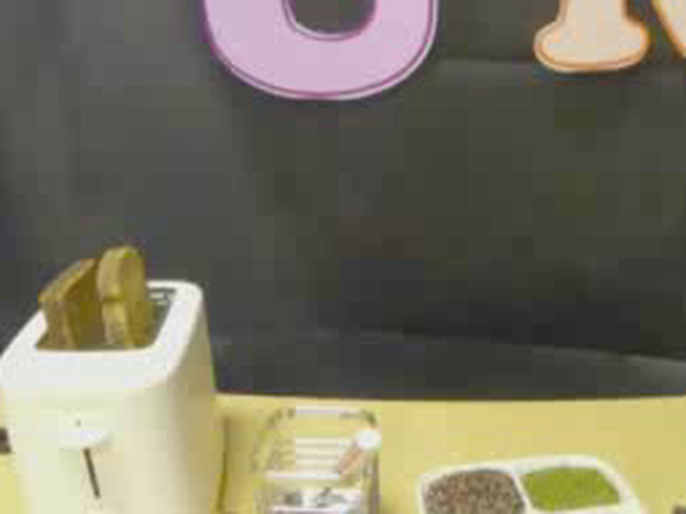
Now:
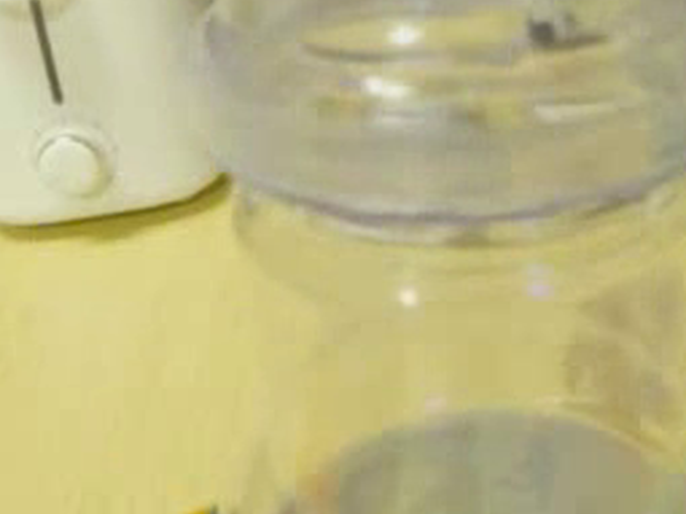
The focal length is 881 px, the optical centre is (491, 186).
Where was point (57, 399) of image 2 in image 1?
out of view
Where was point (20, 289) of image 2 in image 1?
out of view
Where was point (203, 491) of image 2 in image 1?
out of view
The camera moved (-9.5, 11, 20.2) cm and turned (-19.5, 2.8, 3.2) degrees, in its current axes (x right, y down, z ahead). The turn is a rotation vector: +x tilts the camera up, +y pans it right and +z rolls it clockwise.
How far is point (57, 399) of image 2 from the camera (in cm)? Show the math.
In image 1: out of view, so can't triangulate
Depth by eye ≈ 26.2 cm
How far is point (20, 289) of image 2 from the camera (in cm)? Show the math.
In image 1: out of view, so can't triangulate
Depth by eye ≈ 32.5 cm
